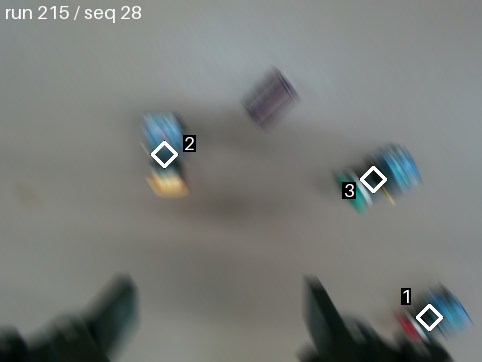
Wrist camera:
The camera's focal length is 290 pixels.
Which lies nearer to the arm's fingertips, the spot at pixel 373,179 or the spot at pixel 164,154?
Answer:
spot at pixel 164,154
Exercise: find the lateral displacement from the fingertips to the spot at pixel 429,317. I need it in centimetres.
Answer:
right 26.5
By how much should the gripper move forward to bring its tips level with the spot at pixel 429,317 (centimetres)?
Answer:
20.8
